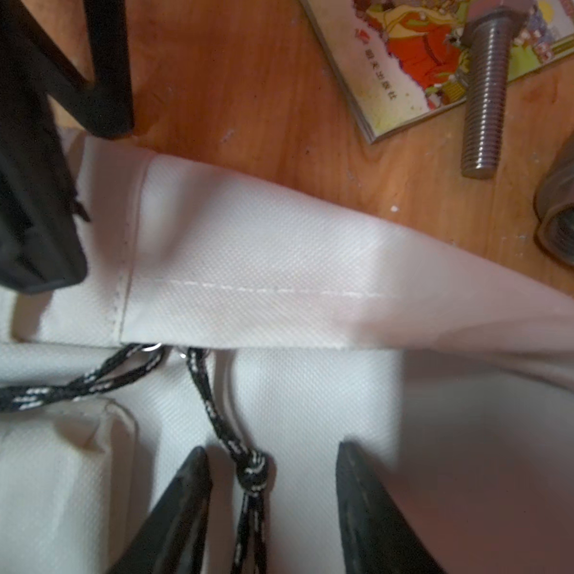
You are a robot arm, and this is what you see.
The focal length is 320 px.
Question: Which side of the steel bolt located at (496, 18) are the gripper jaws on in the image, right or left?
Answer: left

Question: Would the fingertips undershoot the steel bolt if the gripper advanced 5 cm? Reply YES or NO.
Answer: YES

